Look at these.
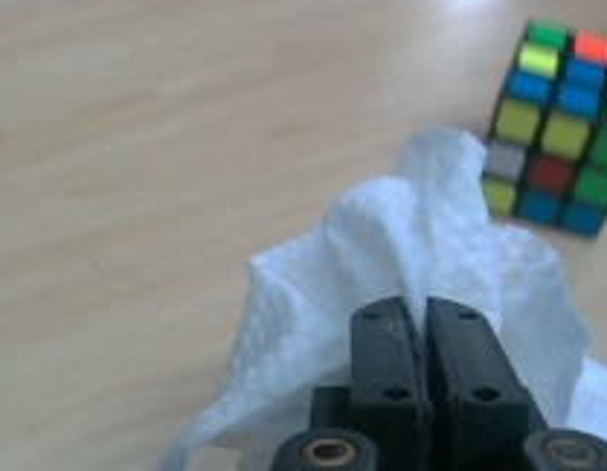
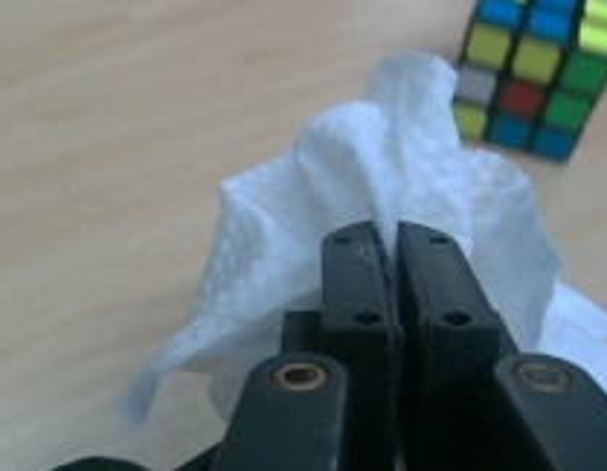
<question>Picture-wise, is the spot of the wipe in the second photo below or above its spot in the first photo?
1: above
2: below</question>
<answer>1</answer>
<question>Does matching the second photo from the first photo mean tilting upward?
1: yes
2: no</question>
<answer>2</answer>
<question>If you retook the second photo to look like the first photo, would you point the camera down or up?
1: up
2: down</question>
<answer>1</answer>
